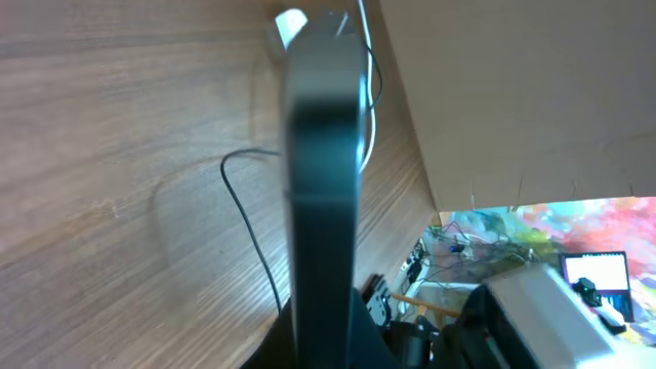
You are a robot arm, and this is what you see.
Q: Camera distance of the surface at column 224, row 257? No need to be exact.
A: approximately 425 mm
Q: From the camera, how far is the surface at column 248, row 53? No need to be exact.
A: approximately 491 mm
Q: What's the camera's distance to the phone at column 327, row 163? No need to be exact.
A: approximately 46 mm
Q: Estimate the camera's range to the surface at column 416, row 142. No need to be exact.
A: approximately 929 mm
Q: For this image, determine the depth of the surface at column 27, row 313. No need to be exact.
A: approximately 275 mm
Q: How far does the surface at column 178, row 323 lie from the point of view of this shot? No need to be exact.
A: approximately 370 mm
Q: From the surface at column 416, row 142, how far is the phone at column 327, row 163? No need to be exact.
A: approximately 924 mm
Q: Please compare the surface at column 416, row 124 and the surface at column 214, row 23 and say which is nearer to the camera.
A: the surface at column 214, row 23
